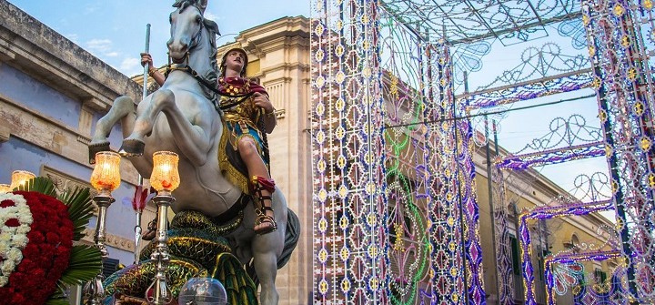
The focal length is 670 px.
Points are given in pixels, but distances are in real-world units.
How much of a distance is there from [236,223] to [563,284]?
19.3m

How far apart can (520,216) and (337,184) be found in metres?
8.33

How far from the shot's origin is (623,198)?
30.3ft

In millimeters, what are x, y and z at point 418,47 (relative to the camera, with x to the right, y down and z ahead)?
(1914, -2212, 14211)

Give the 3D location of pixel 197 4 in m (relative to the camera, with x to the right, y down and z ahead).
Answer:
(-0.84, -0.96, 4.37)

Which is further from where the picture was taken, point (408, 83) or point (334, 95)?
point (408, 83)

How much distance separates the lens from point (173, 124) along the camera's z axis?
3.72 m

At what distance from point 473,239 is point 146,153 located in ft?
36.8

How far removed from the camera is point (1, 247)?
3.05 metres

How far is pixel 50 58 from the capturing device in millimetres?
10297

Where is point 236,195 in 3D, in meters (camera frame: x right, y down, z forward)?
(-0.56, 0.26, 4.13)

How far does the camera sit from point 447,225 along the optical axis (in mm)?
13273

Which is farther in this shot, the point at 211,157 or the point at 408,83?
the point at 408,83

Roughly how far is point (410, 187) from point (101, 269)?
10277 millimetres

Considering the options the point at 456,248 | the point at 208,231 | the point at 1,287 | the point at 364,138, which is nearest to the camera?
the point at 1,287

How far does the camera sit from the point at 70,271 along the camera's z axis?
328cm

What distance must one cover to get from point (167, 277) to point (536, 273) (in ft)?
65.1

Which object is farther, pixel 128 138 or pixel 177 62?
pixel 177 62

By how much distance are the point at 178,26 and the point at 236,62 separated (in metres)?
0.66

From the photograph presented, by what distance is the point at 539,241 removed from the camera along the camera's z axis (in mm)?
20281

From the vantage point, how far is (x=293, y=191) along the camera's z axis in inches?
527

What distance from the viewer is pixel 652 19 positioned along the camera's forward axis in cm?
983

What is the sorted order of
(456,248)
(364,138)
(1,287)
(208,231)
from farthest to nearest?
(456,248), (364,138), (208,231), (1,287)
